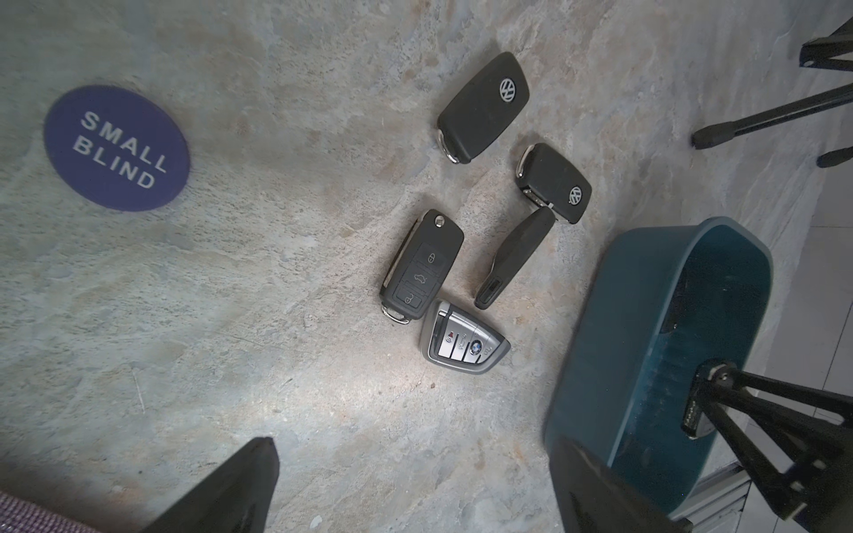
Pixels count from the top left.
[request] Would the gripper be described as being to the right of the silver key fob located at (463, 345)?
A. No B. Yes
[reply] A
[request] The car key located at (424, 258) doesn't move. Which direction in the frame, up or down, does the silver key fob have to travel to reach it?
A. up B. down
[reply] A
